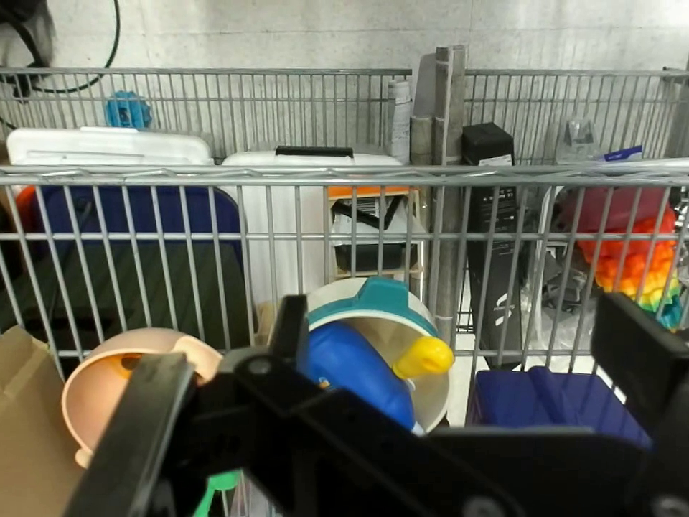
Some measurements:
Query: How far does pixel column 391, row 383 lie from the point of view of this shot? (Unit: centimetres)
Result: 36.2 centimetres
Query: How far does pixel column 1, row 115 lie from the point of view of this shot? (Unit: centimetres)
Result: 101.2 centimetres
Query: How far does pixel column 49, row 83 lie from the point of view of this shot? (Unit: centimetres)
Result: 99.1 centimetres
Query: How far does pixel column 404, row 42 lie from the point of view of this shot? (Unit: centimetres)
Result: 98.9 centimetres
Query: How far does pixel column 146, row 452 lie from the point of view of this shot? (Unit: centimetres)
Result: 9.1 centimetres
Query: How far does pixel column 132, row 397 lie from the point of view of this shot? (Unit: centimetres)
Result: 10.5 centimetres
